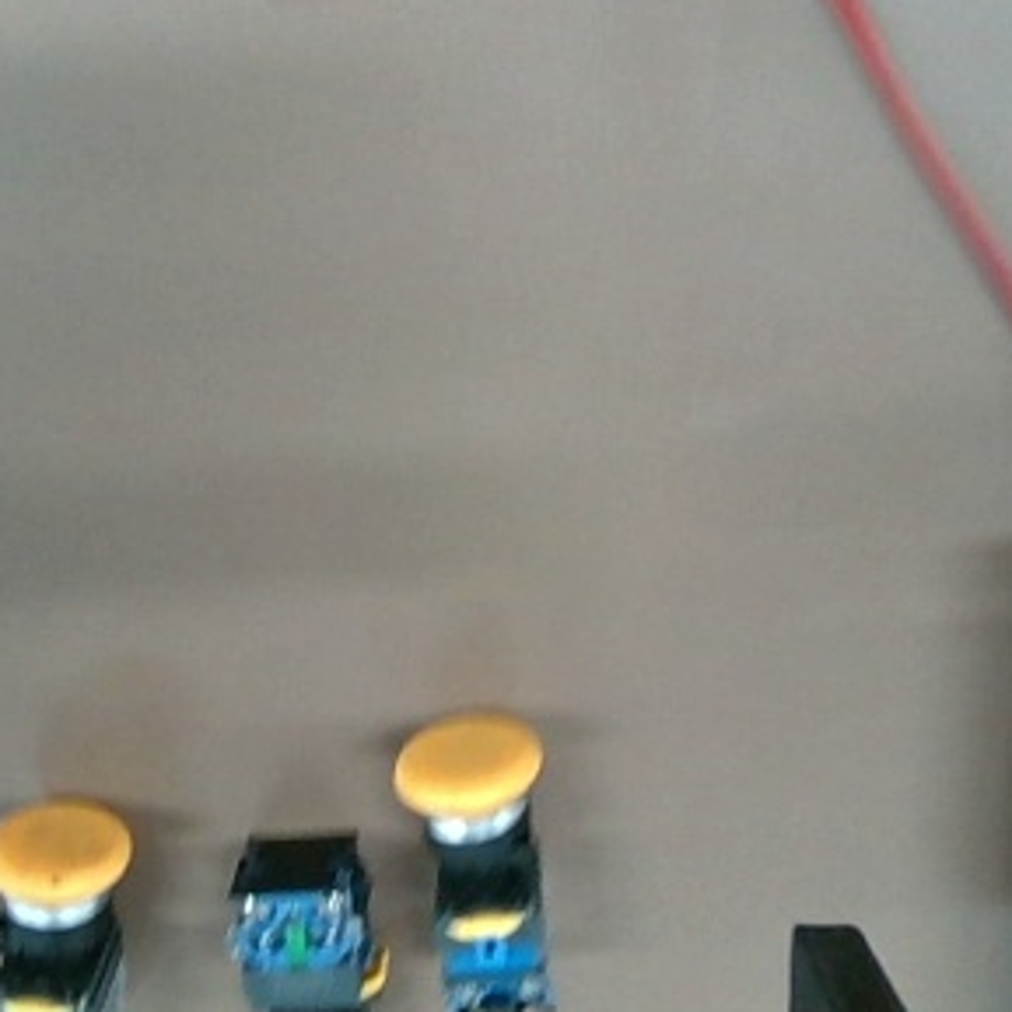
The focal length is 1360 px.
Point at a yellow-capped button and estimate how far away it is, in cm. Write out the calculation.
Location: (477, 765)
Edges: (397, 765), (541, 765)
Size in the image = 541 − 397 = 144 px
Actual size ≈ 3.8 cm
Distance from the camera = focal length × actual size / size in the image = 1360 × 3.8 / 144 = 35.9 cm
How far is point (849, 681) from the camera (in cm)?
36.9
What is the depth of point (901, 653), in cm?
36.6
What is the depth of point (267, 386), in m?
0.342
